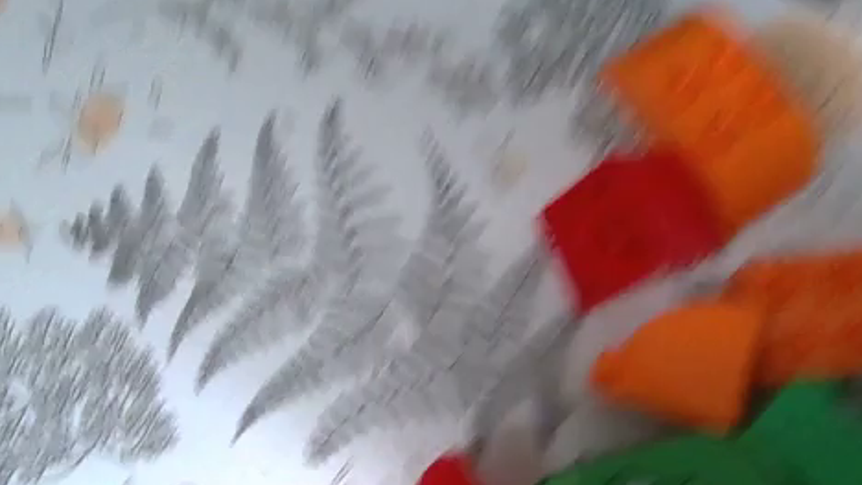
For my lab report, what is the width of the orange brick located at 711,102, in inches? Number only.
1.3

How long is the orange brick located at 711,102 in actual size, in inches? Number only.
2.3

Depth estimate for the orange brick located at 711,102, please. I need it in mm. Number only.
192

